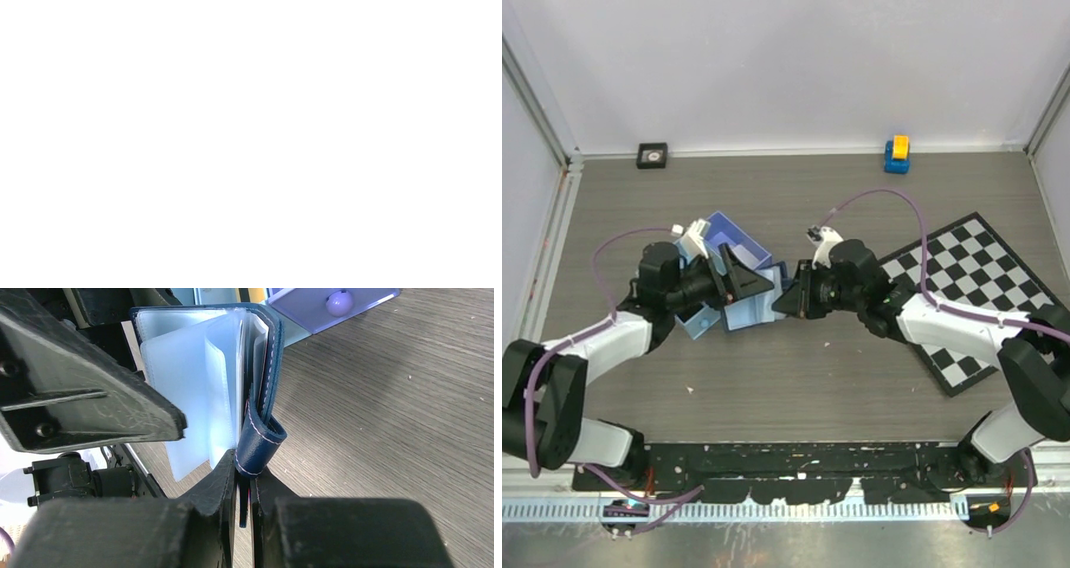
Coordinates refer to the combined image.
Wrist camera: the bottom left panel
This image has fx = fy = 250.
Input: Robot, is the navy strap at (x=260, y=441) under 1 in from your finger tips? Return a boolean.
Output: False
